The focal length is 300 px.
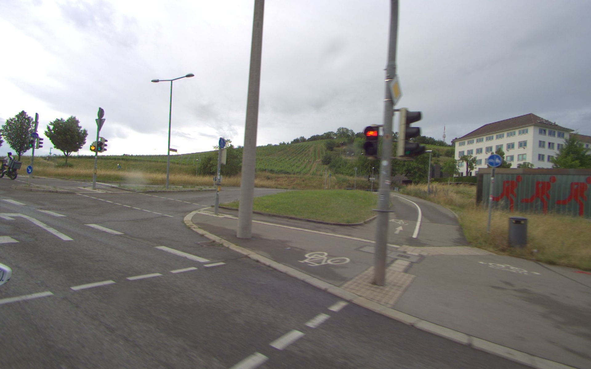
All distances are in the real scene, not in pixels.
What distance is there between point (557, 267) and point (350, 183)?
149ft

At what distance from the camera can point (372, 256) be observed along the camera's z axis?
7.49 m

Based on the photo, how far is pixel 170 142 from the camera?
2314 cm

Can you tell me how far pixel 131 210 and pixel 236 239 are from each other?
20.9ft

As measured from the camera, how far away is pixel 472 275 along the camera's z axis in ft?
21.6

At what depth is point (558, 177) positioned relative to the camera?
1893cm

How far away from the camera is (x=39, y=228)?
22.9 feet

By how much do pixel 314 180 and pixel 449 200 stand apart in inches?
1315

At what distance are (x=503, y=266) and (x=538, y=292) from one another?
193 cm

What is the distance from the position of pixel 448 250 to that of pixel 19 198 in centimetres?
1592

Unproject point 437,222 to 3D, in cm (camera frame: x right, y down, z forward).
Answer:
(636, 131, 1373)

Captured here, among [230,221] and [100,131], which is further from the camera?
[100,131]

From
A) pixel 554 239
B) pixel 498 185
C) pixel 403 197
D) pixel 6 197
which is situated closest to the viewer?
pixel 554 239

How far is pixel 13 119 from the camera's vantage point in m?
38.3

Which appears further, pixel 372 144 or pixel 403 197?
pixel 403 197

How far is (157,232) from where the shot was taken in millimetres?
8270

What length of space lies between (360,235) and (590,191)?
17206 mm

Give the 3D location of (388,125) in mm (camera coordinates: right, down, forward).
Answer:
(1665, -1175, 5488)

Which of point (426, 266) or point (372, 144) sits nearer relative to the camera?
point (372, 144)

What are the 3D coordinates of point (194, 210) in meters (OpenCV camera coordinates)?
(-4.64, 0.78, 13.82)

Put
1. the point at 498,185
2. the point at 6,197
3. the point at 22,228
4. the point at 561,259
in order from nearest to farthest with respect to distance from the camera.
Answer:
the point at 22,228 → the point at 561,259 → the point at 6,197 → the point at 498,185

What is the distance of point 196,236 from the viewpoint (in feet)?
27.7

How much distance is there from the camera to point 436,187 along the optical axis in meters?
27.1
